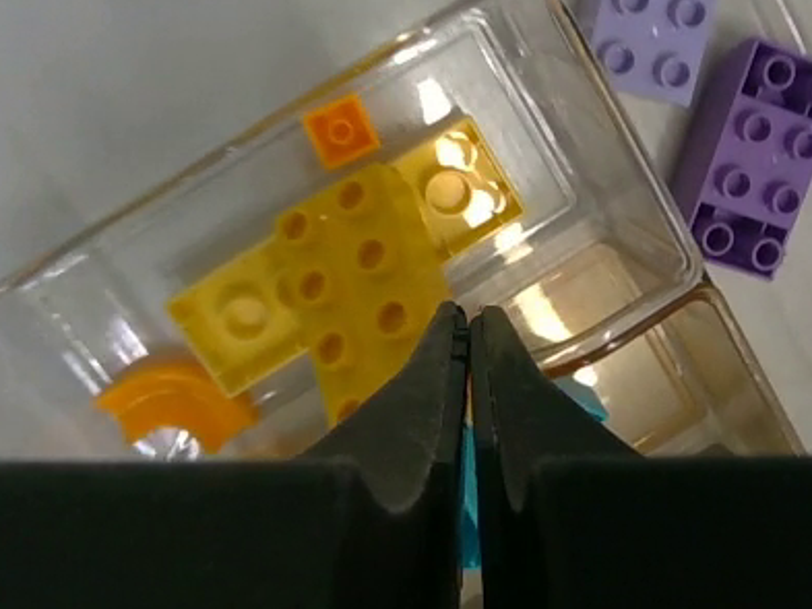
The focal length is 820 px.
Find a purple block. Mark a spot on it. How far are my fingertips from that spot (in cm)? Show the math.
Where the fingertips would meet: at (468, 323), depth ≈ 14.9 cm
Purple block: at (761, 126), depth ≈ 22.1 cm
Ahead = object depth − fingertip depth = 22.1 − 14.9 = 7.2 cm
Right of the fingertips ≈ 7.9 cm
Down from the fingertips ≈ -4.2 cm
Total distance = √(ahead² + right² + down²) = √(7.2² + 7.9² + (-4.2)²) = 11.5 cm
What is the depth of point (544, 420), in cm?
9.0
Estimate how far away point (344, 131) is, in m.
0.221
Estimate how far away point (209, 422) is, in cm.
22.4
